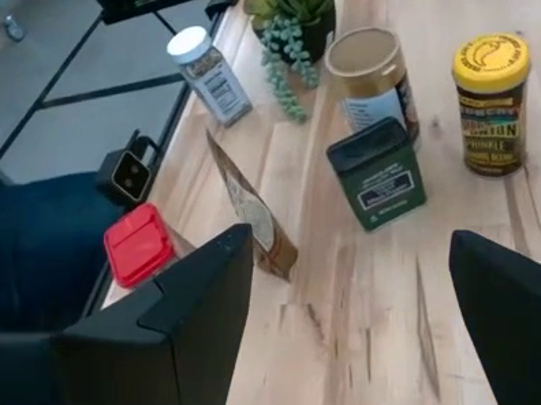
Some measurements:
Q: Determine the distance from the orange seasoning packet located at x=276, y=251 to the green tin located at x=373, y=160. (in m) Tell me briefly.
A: About 0.102 m.
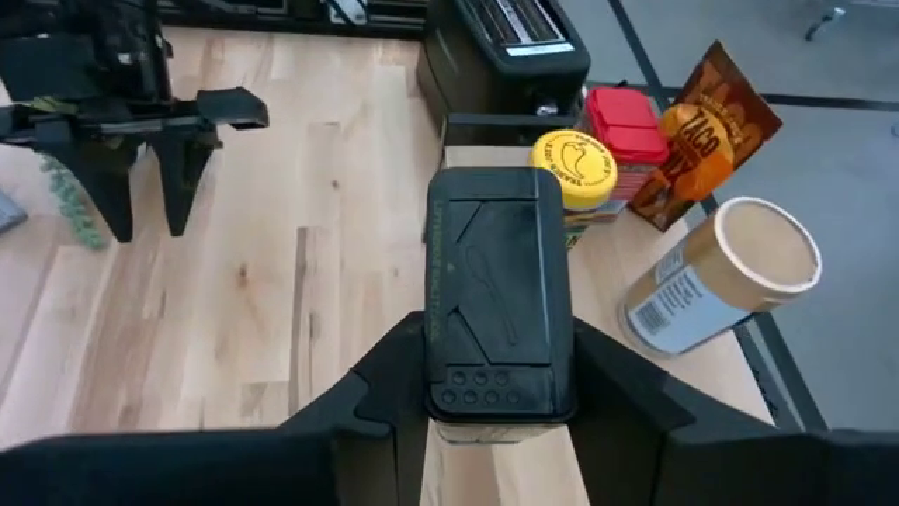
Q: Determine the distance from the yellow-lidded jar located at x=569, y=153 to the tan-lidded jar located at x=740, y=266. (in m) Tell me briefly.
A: About 0.102 m.
